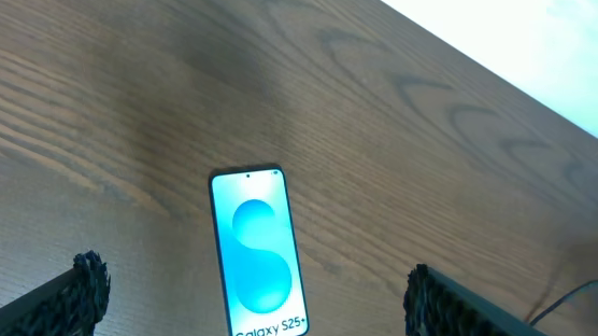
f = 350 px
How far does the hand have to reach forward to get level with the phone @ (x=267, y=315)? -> Roughly 148 mm.
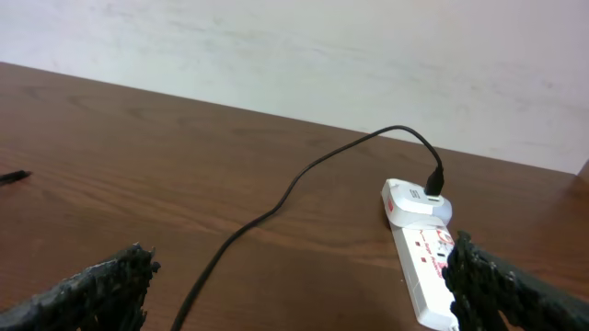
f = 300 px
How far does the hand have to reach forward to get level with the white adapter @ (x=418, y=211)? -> Roughly 206 mm.
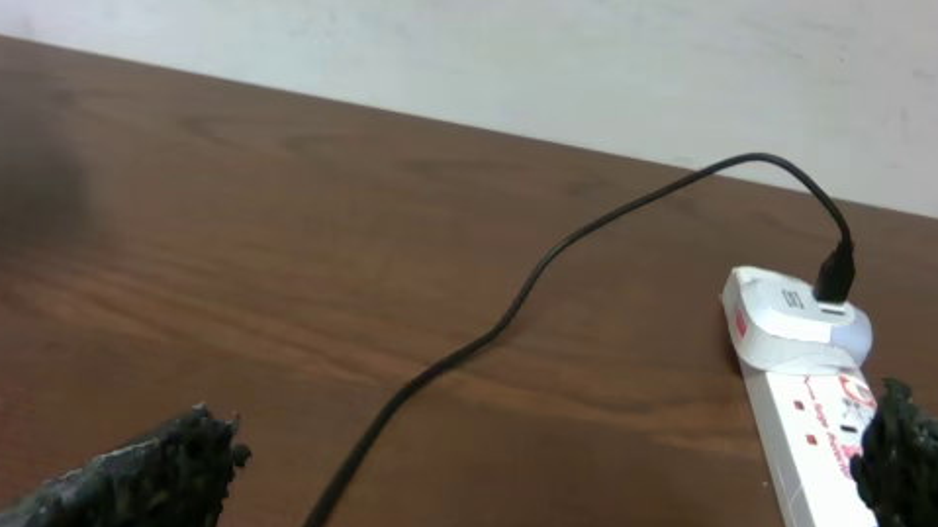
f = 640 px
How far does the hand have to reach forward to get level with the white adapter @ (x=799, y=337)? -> Roughly 206 mm.
